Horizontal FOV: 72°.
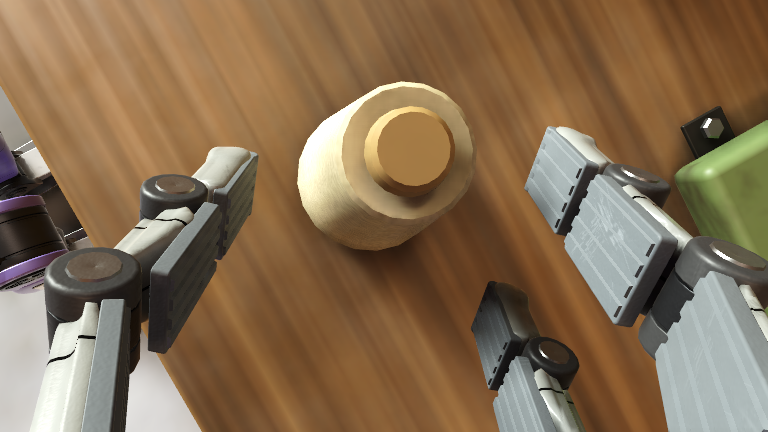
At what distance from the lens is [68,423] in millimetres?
64

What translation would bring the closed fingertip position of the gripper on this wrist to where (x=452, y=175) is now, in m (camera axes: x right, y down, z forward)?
(0.017, -0.016, -0.016)

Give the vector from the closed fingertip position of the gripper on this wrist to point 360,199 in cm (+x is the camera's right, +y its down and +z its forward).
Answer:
(-0.5, -1.0, -1.8)

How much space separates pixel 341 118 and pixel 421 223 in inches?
1.35

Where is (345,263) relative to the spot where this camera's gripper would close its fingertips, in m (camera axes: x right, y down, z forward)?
(-0.019, 0.018, 0.112)

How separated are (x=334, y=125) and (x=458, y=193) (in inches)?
1.63

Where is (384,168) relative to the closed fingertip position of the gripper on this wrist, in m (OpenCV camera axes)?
(0.000, -0.017, -0.027)

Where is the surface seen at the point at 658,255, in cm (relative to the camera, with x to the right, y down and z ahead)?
(4.9, 0.7, 9.3)

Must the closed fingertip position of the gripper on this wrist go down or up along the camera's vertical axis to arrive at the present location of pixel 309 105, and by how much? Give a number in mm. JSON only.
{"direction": "up", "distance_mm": 60}

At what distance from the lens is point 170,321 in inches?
3.96

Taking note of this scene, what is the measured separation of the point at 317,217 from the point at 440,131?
115 millimetres

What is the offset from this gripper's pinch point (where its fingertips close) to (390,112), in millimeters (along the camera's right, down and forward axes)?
(2, -30, -25)

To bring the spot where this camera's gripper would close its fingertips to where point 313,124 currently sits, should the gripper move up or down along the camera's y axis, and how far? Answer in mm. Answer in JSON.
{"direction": "up", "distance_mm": 50}

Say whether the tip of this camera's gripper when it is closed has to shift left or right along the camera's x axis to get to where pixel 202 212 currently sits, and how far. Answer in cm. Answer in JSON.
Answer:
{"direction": "left", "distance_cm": 4.0}

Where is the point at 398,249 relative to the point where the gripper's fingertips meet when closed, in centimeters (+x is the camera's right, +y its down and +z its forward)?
(0.8, 1.1, 11.5)

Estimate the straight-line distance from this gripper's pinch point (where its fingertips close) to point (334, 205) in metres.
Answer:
0.023

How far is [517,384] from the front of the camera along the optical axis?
13.5cm

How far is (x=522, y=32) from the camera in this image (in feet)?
0.869

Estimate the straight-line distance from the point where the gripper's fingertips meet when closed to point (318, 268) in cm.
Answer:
11.7

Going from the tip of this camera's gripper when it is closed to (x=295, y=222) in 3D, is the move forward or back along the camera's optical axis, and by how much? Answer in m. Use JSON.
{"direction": "forward", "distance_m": 0.110}
